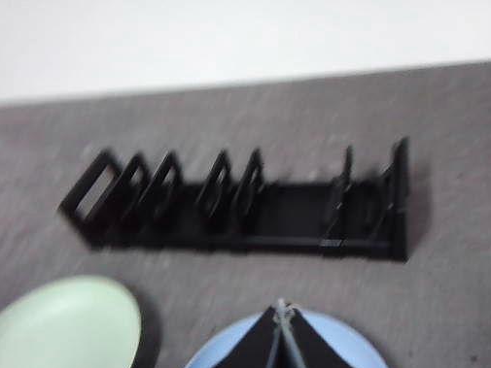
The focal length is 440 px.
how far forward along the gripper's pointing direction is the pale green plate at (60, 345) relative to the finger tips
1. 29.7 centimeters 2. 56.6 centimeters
1.
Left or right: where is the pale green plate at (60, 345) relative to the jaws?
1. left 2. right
1.
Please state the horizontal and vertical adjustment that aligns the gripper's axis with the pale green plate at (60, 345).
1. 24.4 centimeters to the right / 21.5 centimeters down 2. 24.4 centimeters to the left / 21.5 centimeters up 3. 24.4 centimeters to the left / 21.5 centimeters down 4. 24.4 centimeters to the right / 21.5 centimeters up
3.
